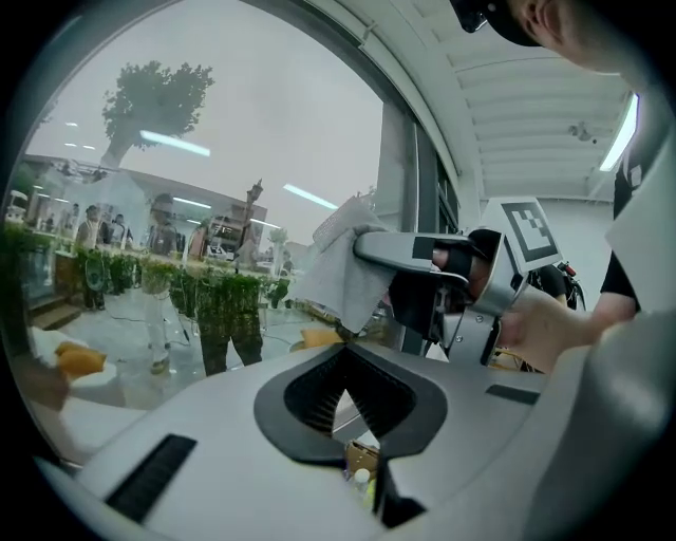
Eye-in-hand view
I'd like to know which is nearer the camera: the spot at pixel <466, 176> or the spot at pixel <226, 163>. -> the spot at pixel <226, 163>
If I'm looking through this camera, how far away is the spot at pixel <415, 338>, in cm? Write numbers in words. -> eighty-two centimetres
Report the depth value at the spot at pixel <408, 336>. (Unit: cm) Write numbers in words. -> eighty-five centimetres
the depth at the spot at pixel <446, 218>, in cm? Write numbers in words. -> one hundred twenty centimetres
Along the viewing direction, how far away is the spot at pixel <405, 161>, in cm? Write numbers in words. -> one hundred centimetres
